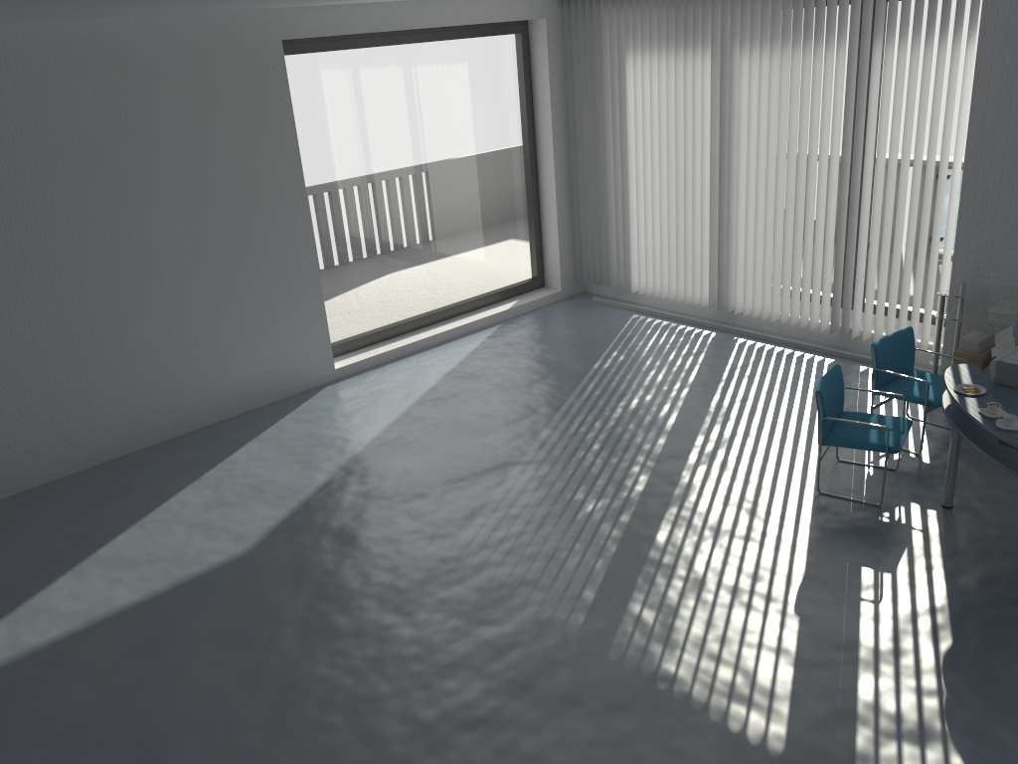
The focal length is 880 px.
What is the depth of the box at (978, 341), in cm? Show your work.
Edge pixels: (959, 341), (993, 341)
Real size ≈ 25.6 cm
Apparent size = 993 - 959 = 34 px
Depth = focal length × real size / apparent size = 880 × 25.6 / 34 = 662.6 cm
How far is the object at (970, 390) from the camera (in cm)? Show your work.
Edge pixels: (953, 387), (986, 391)
Real size ≈ 18.3 cm
Apparent size = √((986 - 953)² + (391 - 387)²) = 33 px
Depth = focal length × real size / apparent size = 880 × 18.3 / 33 = 488.0 cm
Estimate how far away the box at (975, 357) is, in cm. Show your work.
Edge pixels: (954, 357), (992, 357)
Real size ≈ 28.5 cm
Apparent size = 992 - 954 = 38 px
Depth = focal length × real size / apparent size = 880 × 28.5 / 38 = 660.0 cm
